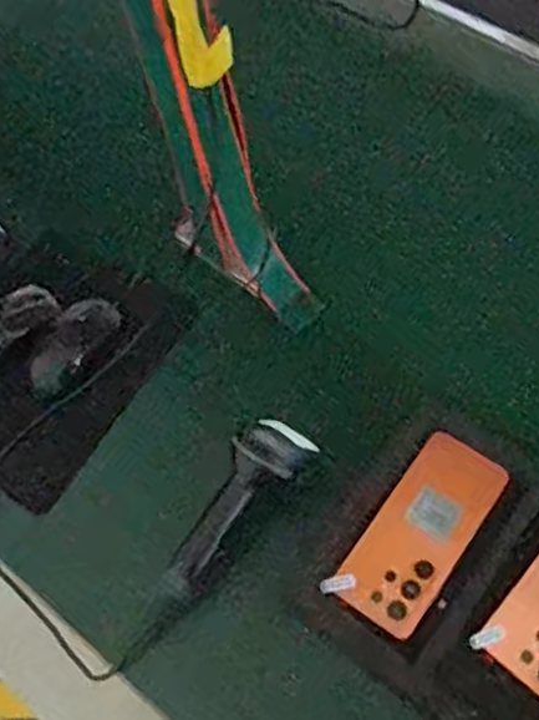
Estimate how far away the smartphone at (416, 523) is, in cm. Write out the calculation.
Opposite edges: (477, 451), (361, 615)
Actual size across the line of sight ≈ 16.8 cm
Apparent size = √((477 - 361)² + (615 - 451)²) = 201 px
Focal length ≈ 810 px
Distance = focal length × actual size / apparent size = 810 × 16.8 / 201 = 67.7 cm
